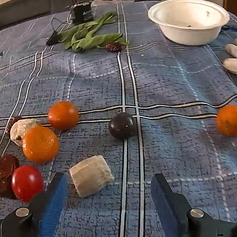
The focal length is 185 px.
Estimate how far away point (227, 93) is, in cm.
17.9
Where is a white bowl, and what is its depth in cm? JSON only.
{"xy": [188, 21], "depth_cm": 29.4}
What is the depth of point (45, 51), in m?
0.33
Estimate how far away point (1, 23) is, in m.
1.19
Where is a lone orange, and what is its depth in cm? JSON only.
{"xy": [230, 120], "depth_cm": 14.0}
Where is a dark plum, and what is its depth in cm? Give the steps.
Position in the image: (122, 125)
Opposite edges: (110, 133), (134, 119)
Size in pixels = √((134 − 110)² + (133 − 119)²) = 28 px
Physical size ≈ 2.6 cm
Depth = focal length × physical size / size in pixels = 185 × 2.6 / 28 = 17.2 cm
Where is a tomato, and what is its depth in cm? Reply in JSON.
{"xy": [27, 182], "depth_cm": 13.4}
